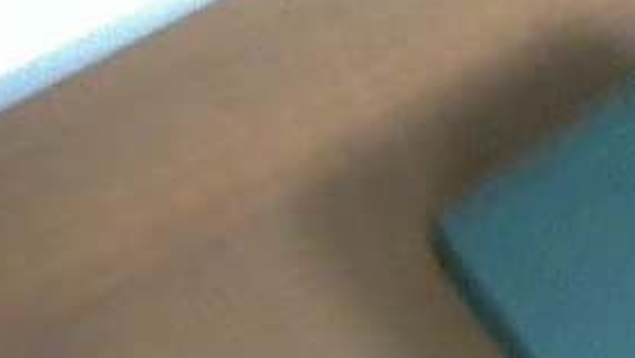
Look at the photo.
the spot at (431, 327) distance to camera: 43.5 centimetres
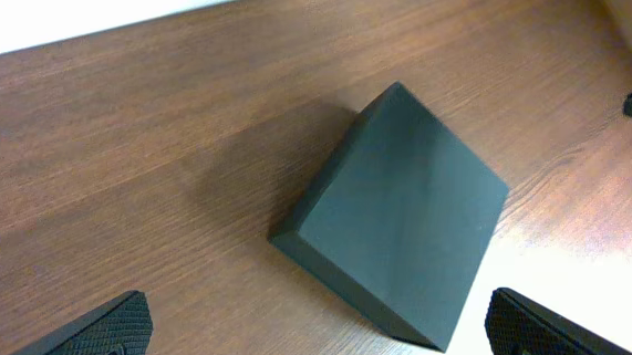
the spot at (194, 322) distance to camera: 32.2 centimetres
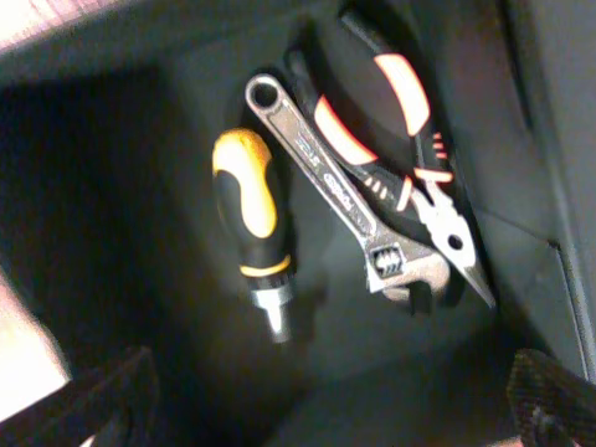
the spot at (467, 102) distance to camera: 16.2 centimetres
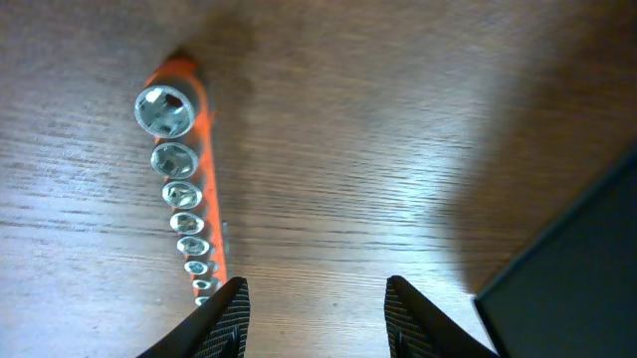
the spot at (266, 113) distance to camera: 11.6 centimetres
